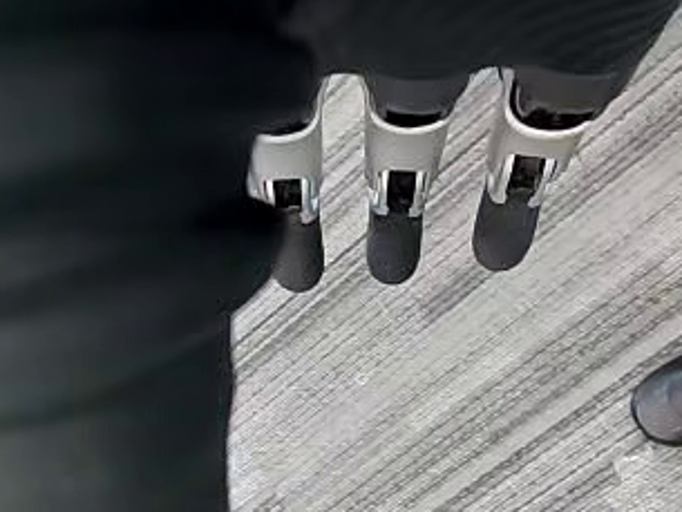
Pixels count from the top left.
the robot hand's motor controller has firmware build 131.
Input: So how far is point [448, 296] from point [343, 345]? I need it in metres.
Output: 0.109
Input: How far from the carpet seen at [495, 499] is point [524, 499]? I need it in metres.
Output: 0.024
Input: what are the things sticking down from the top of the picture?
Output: they're robot gripper fingers with dark rounded tips.
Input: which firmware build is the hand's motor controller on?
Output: build 131
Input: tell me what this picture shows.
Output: a close view of a robot hand's light and dark fingers over a grey streaky floor, with a big dark shape blocking the left side.
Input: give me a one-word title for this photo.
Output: fingers
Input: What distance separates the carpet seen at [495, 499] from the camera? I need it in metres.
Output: 0.564
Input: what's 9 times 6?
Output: 9 times 6 is 54.
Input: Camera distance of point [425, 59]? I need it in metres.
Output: 0.091
